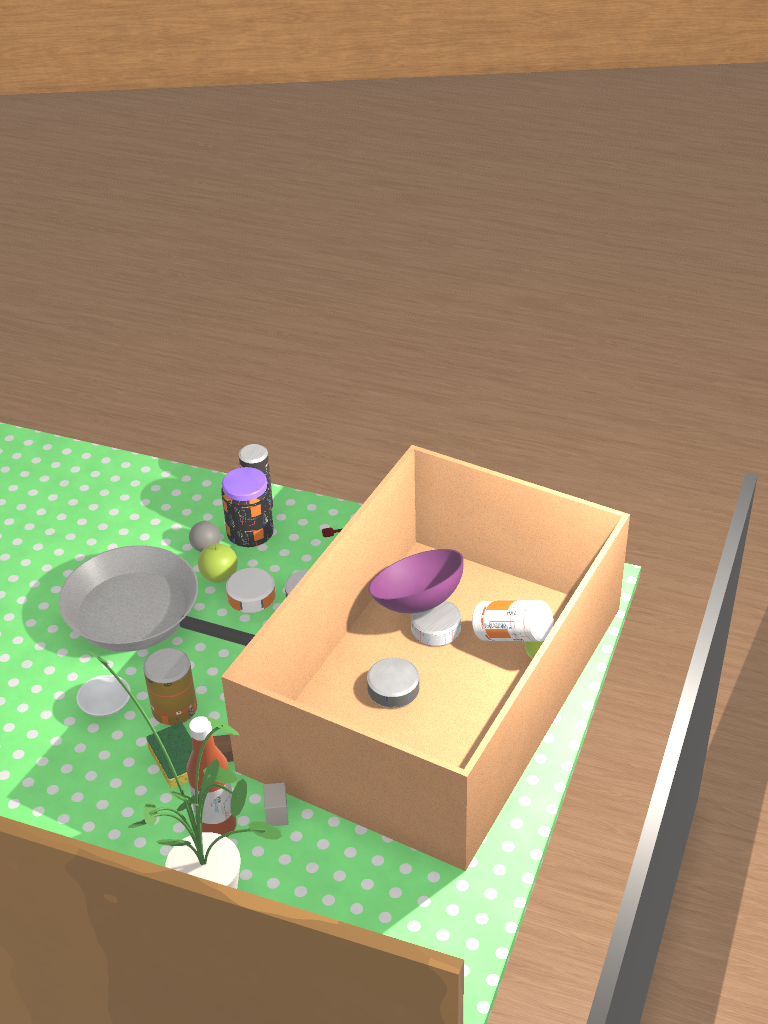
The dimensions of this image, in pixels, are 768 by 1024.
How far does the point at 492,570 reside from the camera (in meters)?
2.630

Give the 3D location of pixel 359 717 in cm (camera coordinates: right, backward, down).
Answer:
(-3.9, -238.5, 33.1)

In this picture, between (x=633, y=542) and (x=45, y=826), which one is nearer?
(x=45, y=826)

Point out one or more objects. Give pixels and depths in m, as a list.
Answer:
- can [393,682]: 2.393 m

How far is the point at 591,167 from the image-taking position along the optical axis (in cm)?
494.0

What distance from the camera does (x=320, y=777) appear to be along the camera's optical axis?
2203 mm

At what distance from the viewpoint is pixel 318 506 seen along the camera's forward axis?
2776 millimetres

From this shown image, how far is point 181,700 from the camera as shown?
2.352 metres

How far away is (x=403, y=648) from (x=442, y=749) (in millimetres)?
226

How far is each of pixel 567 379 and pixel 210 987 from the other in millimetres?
2503

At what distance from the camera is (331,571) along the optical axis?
238.8 centimetres

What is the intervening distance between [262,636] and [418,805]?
1.136 feet

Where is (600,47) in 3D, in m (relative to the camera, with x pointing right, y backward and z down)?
(0.793, -5.428, -1.701)

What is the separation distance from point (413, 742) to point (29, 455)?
1.049 meters

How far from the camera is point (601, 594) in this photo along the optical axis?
94.50 inches

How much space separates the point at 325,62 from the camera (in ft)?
17.799

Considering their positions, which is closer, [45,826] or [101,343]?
[45,826]

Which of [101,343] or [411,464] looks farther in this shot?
[101,343]
